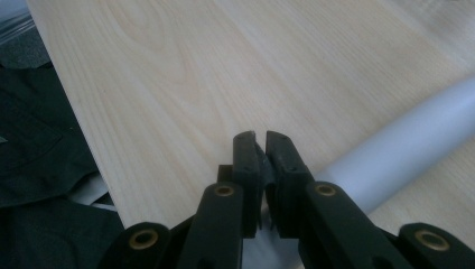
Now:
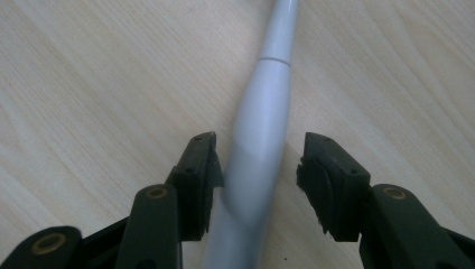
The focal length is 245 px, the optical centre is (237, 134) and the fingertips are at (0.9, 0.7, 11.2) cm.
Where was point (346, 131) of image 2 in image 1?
out of view
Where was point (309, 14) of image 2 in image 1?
out of view
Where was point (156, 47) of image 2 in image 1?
[362, 76]
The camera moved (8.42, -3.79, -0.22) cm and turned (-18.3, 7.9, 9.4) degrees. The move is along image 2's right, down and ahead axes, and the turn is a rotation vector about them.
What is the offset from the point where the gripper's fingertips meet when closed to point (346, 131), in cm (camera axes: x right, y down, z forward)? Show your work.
Same point in image 1: out of view, so can't triangulate
Depth by eye ≈ 12.8 cm
Right of the camera = (x − centre x) × depth ÷ focal length = (346 − 237) × 12.8 ÷ 245 = 5.7 cm
Down from the camera = (y − centre y) × depth ÷ focal length = (131 − 134) × 12.8 ÷ 245 = -0.2 cm
From the fingertips = (right, down, depth) − fingertips = (5.7, -0.2, 12.8) − (0.9, 0.7, 11.2) = (4.8, -0.9, 1.6) cm
Between the fingers? no
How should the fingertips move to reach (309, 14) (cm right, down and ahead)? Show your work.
Same point in image 1: out of view, so can't triangulate
Depth by eye ≈ 12.8 cm
Right of the camera = (x − centre x) × depth ÷ focal length = (309 − 237) × 12.8 ÷ 245 = 3.8 cm
Down from the camera = (y − centre y) × depth ÷ focal length = (14 − 134) × 12.8 ÷ 245 = -6.3 cm
From the fingertips = (right, down, depth) − fingertips = (3.8, -6.3, 12.8) − (0.9, 0.7, 11.2) = (2.9, -7.0, 1.6) cm
Between the fingers? no
